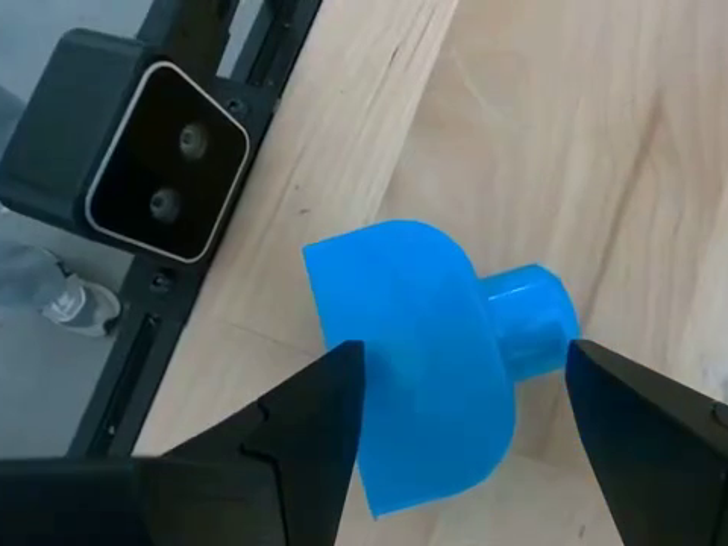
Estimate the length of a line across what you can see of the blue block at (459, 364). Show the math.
Real size: about 5.7 cm
Edges: (422, 221), (489, 475)
Size in pixels = sqrt((489 - 422)^2 + (475 - 221)^2) = 263 px
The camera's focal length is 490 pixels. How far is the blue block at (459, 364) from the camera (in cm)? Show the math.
Depth = focal length * real size / size in pixels = 490 * 5.7 / 263 = 10.6 cm
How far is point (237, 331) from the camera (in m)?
0.147
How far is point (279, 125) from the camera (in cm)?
15.6
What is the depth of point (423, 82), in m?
0.153
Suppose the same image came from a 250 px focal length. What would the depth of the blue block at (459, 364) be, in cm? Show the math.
Depth = focal length * real size / size in pixels = 250 * 5.7 / 263 = 5.4 cm
